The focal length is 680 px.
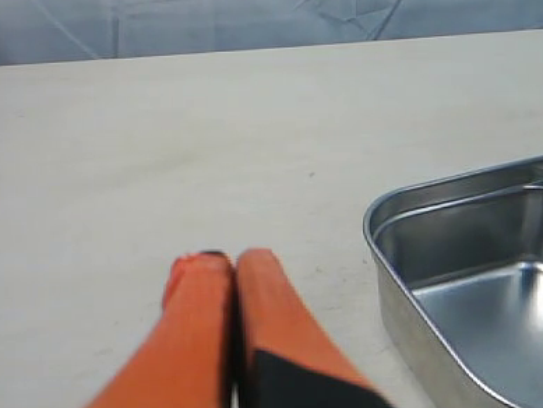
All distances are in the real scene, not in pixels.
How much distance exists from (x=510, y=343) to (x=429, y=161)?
16.7 centimetres

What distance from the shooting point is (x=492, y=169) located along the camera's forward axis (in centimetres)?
38.2

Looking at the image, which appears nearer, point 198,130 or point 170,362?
point 170,362

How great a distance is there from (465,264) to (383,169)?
112mm

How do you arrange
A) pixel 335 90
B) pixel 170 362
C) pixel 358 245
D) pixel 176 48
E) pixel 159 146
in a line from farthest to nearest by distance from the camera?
pixel 176 48
pixel 335 90
pixel 159 146
pixel 358 245
pixel 170 362

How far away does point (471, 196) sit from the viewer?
38.4cm

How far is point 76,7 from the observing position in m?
0.699

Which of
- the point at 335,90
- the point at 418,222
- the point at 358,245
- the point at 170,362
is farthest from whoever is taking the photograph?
the point at 335,90

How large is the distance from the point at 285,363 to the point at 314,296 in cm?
31.3

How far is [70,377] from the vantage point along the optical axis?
352mm

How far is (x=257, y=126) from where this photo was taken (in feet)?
1.800

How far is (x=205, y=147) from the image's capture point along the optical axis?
1.723 feet

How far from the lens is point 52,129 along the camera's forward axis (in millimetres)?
554

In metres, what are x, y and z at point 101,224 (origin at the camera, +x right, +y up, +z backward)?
(-0.112, -0.013, -0.451)

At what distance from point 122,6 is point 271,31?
162 mm

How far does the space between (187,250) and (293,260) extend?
66 millimetres

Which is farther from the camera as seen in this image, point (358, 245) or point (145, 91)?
point (145, 91)

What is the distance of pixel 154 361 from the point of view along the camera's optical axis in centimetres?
8.3

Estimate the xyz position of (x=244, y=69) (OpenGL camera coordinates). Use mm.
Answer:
(-25, 126, -636)

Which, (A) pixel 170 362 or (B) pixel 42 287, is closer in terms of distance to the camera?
(A) pixel 170 362

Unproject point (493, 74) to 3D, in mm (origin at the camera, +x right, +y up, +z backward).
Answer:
(194, 114, -611)

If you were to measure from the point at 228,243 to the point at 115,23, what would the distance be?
1.250ft

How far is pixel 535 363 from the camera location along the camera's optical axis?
35.7cm
